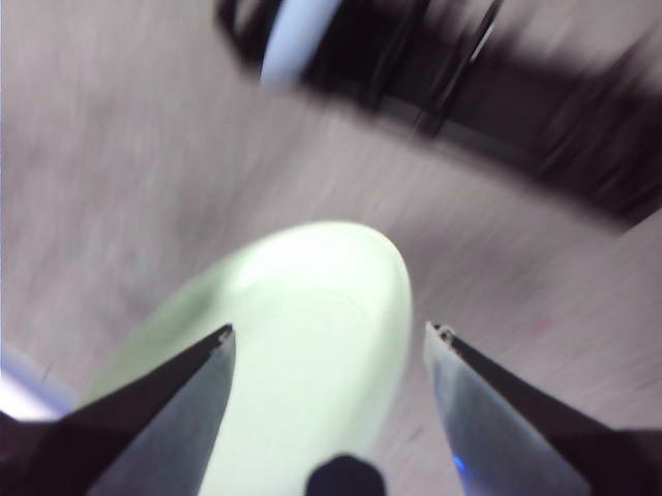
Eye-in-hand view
1. closest to cam between the rack at (x=495, y=93) and the held plate at (x=311, y=342)?
held plate
2. Do you think the spot at (x=39, y=383) or the spot at (x=418, y=467) is closer to the camera?
spot at (x=418, y=467)
3. What's the camera depth reading for the spot at (x=624, y=18) (centimeters)? Leave out the unit.
43.4
4. How much distance separates the camera from the racked plate at (x=294, y=41) (centimeters)? Leave out the unit.
33.1
5. Depth estimate for the spot at (x=538, y=187), please. [centimeters] Leave out the unit.
41.3
6. What distance separates the spot at (x=418, y=467) from the held plate at (x=311, y=342) (centimeters)? Leave out the unit.
17.4
